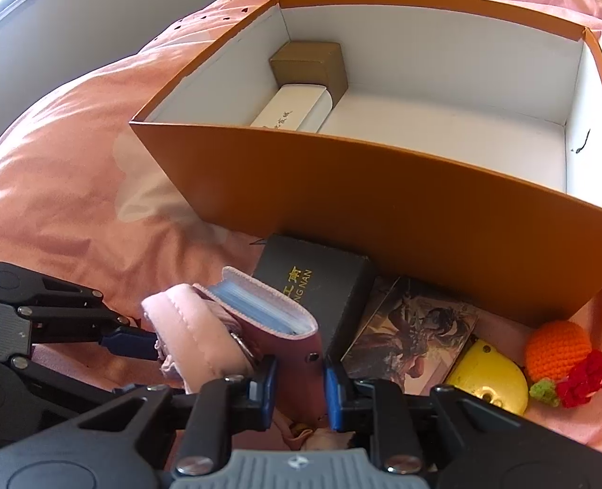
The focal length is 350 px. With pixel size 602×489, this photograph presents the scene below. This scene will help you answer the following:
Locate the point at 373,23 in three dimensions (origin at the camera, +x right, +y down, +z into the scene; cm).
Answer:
(6.8, -21.2, 28.4)

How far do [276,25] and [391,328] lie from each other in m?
0.310

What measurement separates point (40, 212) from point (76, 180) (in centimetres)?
4.2

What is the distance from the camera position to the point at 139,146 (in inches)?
11.74

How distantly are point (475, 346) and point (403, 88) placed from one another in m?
0.269

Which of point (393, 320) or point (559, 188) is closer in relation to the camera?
point (393, 320)

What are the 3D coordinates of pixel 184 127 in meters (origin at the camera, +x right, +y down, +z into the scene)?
(-0.067, -0.069, 0.190)

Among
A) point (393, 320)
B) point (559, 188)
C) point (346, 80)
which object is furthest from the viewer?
point (346, 80)

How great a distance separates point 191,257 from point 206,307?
0.149m

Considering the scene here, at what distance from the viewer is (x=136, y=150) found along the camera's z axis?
29.6 cm

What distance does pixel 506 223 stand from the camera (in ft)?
0.441

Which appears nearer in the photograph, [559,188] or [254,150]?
[254,150]

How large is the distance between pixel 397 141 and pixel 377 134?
0.022 meters

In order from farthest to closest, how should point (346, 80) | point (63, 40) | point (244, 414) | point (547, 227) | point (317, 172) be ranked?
point (63, 40) > point (346, 80) > point (317, 172) > point (547, 227) > point (244, 414)

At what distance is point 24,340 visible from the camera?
0.124 meters

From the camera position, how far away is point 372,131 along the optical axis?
1.031 ft

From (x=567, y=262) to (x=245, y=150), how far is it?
17.1 cm

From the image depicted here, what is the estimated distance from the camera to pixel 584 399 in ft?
0.427

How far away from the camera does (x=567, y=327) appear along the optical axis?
0.493ft

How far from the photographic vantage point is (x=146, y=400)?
0.249ft

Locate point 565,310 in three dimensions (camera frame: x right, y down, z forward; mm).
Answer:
(148, 33, 155)

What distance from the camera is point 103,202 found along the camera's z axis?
271 mm

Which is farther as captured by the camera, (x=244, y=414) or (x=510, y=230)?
(x=510, y=230)
